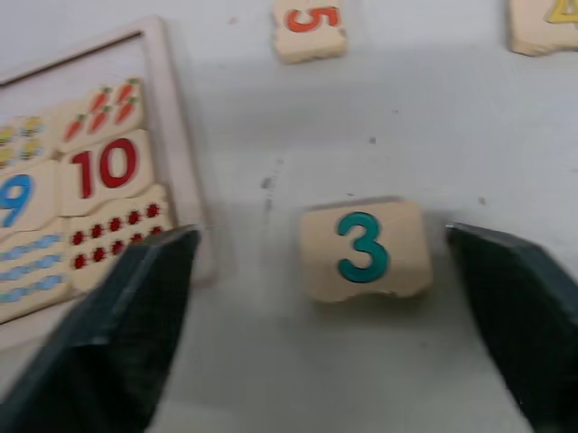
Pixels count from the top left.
For it to be horizontally centred in the picture, the puzzle board at [93, 170] would have to travel to the right.
The side of the image the puzzle board at [93, 170] must move toward to reach the tile is the right.
The way the tile must go, vertically in the frame, to land at the puzzle board at [93, 170] is up.
